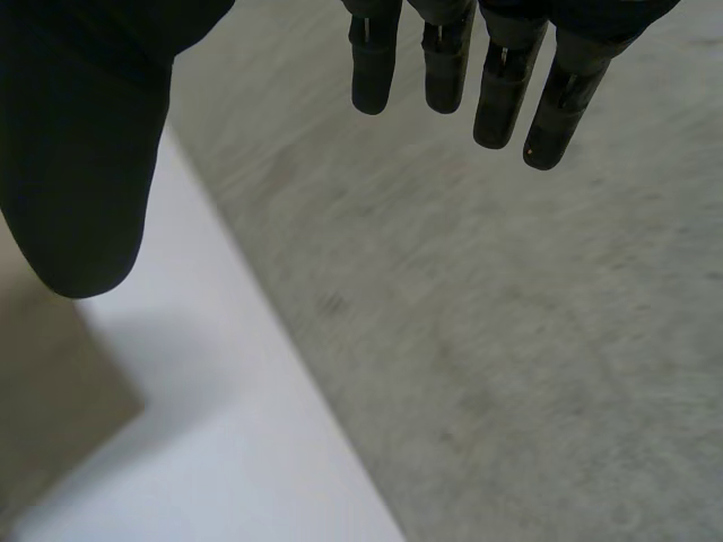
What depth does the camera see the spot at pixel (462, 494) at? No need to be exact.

About 0.52 meters.

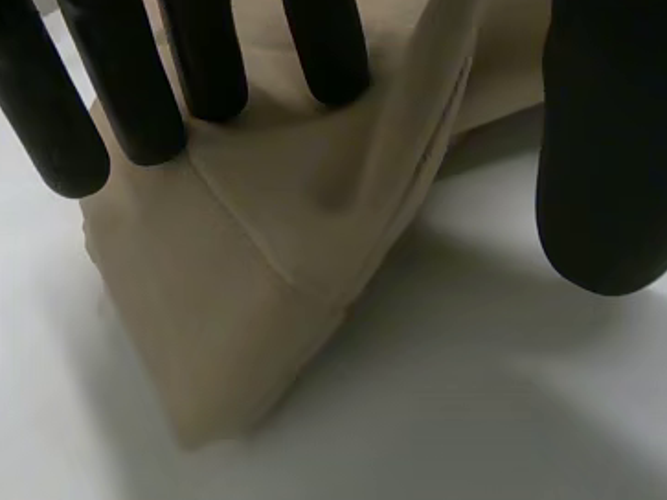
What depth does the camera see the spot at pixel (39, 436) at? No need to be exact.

About 0.26 meters.

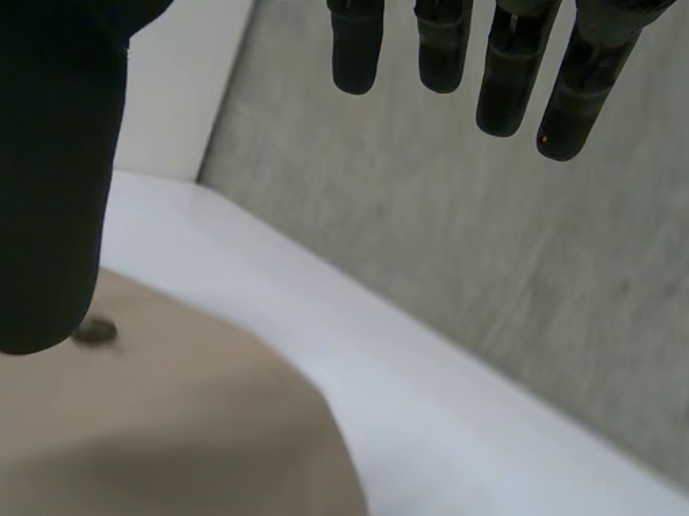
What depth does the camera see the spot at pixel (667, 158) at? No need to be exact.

About 0.53 meters.

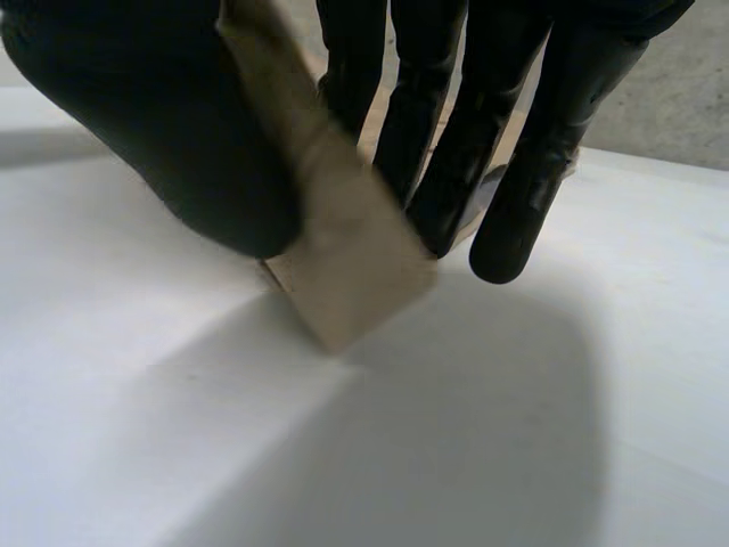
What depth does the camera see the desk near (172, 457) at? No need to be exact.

About 0.15 meters.

